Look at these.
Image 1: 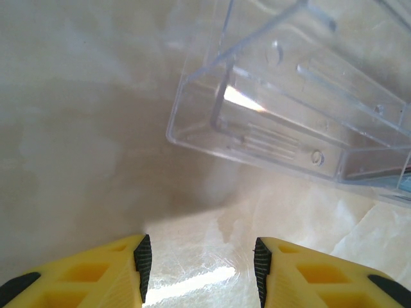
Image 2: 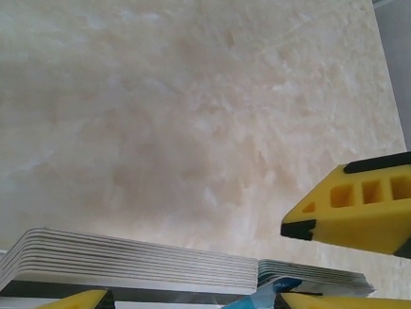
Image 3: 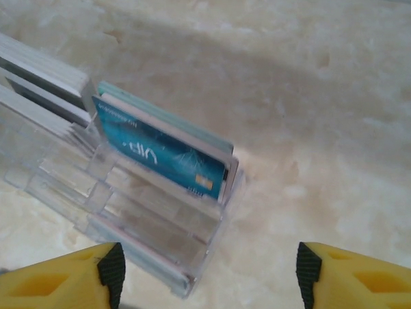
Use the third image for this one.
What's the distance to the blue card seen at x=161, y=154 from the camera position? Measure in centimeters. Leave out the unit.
15.7
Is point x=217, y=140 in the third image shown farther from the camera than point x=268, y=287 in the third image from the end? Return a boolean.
True
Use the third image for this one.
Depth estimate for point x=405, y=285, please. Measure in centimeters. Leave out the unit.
6.5
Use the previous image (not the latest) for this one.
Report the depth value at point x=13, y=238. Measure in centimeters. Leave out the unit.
18.8
